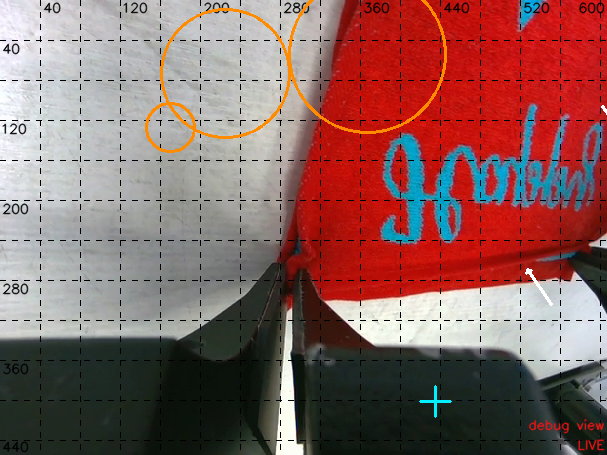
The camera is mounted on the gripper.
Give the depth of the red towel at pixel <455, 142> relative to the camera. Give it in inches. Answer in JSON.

{"answer_in": 6.5}

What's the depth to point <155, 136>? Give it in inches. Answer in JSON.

{"answer_in": 4.3}

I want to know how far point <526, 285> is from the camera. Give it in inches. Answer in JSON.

{"answer_in": 10.9}

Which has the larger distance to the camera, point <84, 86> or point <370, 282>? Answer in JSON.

{"answer": "point <370, 282>"}

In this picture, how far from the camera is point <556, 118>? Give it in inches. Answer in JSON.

{"answer_in": 7.3}

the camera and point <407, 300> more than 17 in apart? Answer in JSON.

{"answer": false}

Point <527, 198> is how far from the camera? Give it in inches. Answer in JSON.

{"answer_in": 8.3}

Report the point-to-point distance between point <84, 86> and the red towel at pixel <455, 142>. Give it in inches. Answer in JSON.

{"answer_in": 5.6}

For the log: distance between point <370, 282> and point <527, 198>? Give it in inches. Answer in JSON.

{"answer_in": 4.2}

